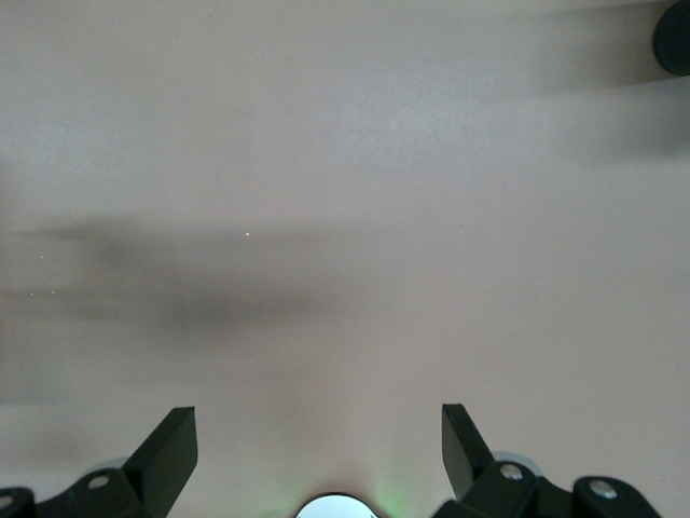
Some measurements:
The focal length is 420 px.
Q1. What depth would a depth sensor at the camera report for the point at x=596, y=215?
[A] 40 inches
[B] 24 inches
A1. [B]

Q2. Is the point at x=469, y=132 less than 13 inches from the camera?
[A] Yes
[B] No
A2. [B]

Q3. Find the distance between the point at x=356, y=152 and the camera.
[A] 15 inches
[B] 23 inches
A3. [B]

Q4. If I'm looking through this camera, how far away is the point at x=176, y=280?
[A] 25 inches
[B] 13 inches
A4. [A]

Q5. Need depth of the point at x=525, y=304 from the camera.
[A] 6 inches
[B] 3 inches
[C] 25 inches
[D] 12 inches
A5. [C]

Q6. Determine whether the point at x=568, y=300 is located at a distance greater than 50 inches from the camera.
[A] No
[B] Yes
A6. [A]

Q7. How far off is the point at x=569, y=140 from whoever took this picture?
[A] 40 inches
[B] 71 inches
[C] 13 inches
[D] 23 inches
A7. [D]

